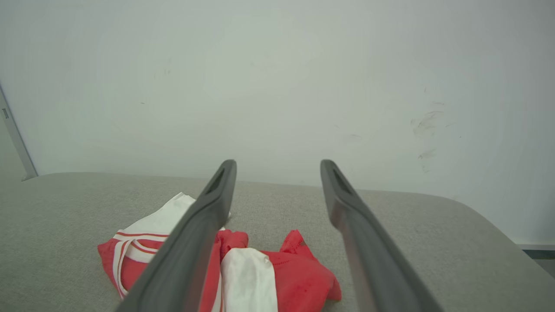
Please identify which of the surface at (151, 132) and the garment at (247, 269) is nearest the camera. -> garment at (247, 269)
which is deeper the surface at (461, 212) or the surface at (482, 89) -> surface at (482, 89)
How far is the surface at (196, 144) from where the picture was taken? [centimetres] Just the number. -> 68.4
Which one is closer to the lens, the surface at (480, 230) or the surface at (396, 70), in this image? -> surface at (480, 230)
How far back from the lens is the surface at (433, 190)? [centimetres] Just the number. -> 63.0
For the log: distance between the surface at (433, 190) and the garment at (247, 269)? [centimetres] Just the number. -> 66.6
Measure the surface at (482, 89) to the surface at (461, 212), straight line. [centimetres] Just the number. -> 35.8
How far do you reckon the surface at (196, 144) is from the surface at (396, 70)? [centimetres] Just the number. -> 61.4
